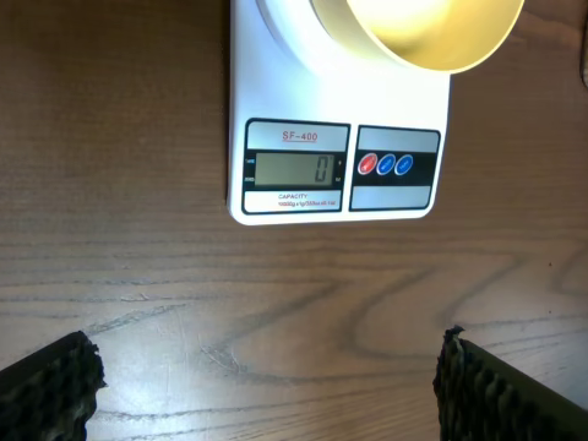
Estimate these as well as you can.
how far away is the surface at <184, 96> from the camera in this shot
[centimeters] about 22.3 cm
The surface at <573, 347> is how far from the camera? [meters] about 0.417 m
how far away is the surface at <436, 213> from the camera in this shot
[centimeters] about 31.5 cm
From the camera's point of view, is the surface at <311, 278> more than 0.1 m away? yes
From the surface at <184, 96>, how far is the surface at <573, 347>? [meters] about 0.445 m
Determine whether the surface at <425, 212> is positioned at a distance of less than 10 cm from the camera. no
